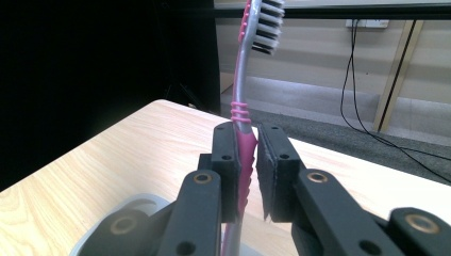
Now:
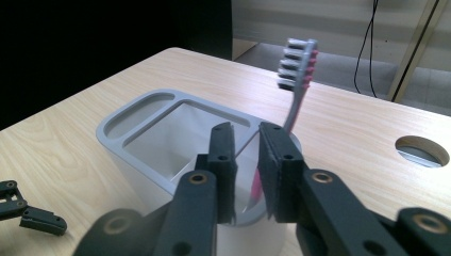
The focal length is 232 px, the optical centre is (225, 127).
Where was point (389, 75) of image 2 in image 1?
[373, 102]
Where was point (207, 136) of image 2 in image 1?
hidden
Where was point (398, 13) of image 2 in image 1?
[375, 48]
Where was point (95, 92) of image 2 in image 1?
[77, 156]
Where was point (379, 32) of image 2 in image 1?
[359, 66]
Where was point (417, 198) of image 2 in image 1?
out of view
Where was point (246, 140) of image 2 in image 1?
out of view
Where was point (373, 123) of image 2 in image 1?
[365, 193]
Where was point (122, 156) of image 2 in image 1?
out of view
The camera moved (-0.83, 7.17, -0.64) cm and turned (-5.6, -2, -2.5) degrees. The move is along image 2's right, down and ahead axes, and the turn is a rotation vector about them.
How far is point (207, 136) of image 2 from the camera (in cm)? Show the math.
Match in image 1: hidden, so can't triangulate
Depth: about 21.9 cm
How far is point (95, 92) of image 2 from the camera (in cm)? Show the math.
Match in image 1: (77, 156)
Lens distortion: small
With the camera's turn undone = (77, 156) rotated by (5.6, 2, 2.5) degrees = (88, 127)
Disparity in y = 127 - 92 = 35 px
Pixels from centre = 127 - 127 = 0 px
Depth = (focal length * move down - pixels from centre * move ahead) / disparity = (232 * 7.17 - 0 * (-0.64)) / 35 = (1663.44 - 0) / 35 = 1663.44 / 35 = 47.5 cm
